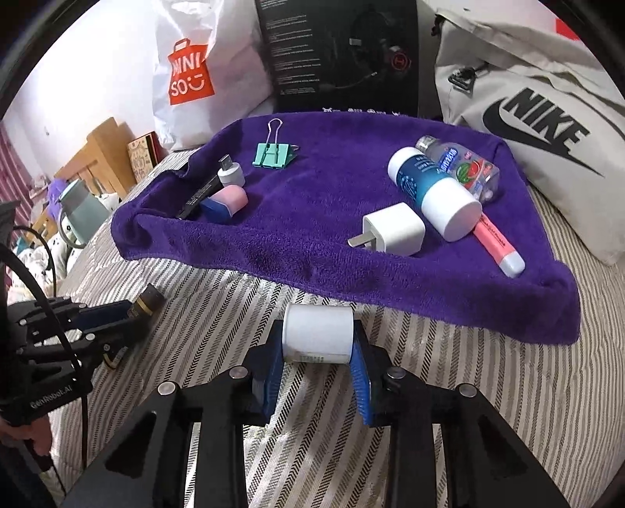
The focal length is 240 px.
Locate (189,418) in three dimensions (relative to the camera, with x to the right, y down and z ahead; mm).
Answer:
(-44, 52, 62)

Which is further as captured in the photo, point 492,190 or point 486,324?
point 492,190

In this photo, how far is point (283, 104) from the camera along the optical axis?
0.300 meters

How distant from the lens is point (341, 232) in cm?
16.3

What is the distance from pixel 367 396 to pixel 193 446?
0.340 feet

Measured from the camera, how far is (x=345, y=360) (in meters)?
0.102

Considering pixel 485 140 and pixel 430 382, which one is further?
pixel 485 140

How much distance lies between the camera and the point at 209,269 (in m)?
0.166

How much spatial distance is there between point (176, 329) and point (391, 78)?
0.348 meters

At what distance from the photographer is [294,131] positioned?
0.842ft

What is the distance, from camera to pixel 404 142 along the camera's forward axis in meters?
0.222

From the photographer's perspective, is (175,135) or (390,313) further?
(175,135)

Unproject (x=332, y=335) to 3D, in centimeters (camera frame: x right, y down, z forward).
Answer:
(0.6, 3.0, 10.1)

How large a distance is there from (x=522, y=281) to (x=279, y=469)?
0.485 ft

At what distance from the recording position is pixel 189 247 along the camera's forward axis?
0.155 m

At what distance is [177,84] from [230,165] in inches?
7.85

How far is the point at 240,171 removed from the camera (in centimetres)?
20.7

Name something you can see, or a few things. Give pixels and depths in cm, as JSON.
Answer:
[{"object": "green binder clip", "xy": [274, 154], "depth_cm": 22.5}, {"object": "blue-and-white bottle", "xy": [434, 195], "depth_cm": 13.5}, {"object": "pink highlighter", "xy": [498, 246], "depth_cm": 12.5}, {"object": "white charger plug", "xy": [391, 231], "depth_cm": 12.4}, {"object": "white tape roll", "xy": [317, 332], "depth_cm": 10.2}]
